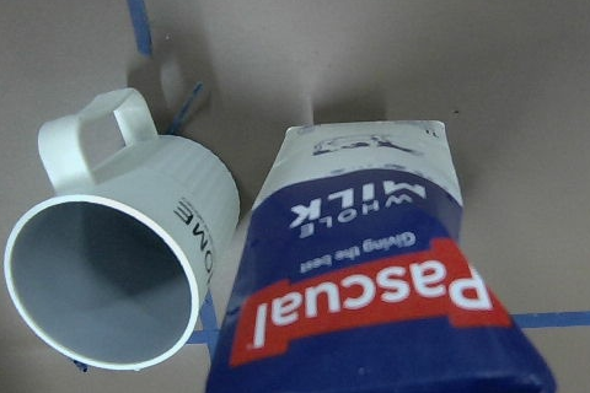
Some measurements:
- width (the cup): 7.3 cm.
- length (the cup): 11.8 cm.
